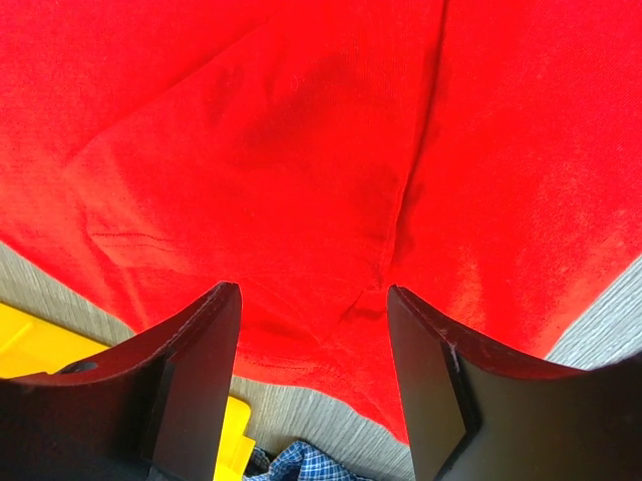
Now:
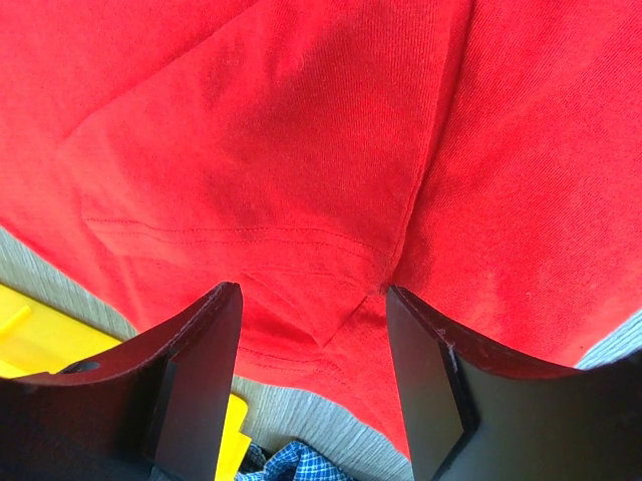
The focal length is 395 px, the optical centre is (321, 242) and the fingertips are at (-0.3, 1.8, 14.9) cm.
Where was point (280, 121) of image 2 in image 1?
[277, 135]
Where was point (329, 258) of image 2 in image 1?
[326, 259]
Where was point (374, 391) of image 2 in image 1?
[373, 383]
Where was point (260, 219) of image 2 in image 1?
[259, 226]
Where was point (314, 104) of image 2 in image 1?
[308, 119]
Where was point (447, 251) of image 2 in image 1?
[433, 245]
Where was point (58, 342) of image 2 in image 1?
[60, 355]
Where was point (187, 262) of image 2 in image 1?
[190, 269]
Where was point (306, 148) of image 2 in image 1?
[301, 159]
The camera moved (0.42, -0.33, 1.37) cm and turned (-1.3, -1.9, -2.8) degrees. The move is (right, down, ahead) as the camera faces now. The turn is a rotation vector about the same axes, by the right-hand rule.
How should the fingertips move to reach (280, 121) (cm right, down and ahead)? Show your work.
In image 1: (277, 135)
Lens distortion: small
Without the rotation = (277, 135) rotated by (1.3, 1.9, 2.8) degrees = (295, 124)
Parallax in x = 295 − 280 = 15 px
Pixels from centre = 295 − 321 = -26 px
Depth = (focal length × move right − pixels from centre × move ahead) / parallax = (395 × 0.42 − (-26) × 1.37) / 15 = (165.9 − (-35.62)) / 15 = 201.52 / 15 = 13.4 cm
Right of the camera = (x − centre x) × depth / focal length = (280 − 321) × 13.4 / 395 = -1.4 cm
Down from the camera = (y − centre y) × depth / focal length = (121 − 242) × 13.4 / 395 = -4.1 cm
Offset = (right, down, depth) − fingertips = (-1.4, -4.1, 13.4) − (-0.3, 1.8, 14.9) = (-1.1, -5.9, -1.5) cm
Between the fingers? no
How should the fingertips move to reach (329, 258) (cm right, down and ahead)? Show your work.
In image 1: (326, 259)
Lens distortion: small
Without the rotation = (326, 259) rotated by (1.3, 1.9, 2.8) degrees = (338, 251)
Parallax in x = 338 − 329 = 9 px, too small to triangulate
Depth by eye ≈ 16.6 cm
Right of the camera = (x − centre x) × depth / focal length = (329 − 321) × 16.6 / 395 = 0.3 cm
Down from the camera = (y − centre y) × depth / focal length = (258 − 242) × 16.6 / 395 = 0.7 cm
Offset = (right, down, depth) − fingertips = (0.3, 0.7, 16.6) − (-0.3, 1.8, 14.9) = (0.6, -1.1, 1.7) cm
Between the fingers? no
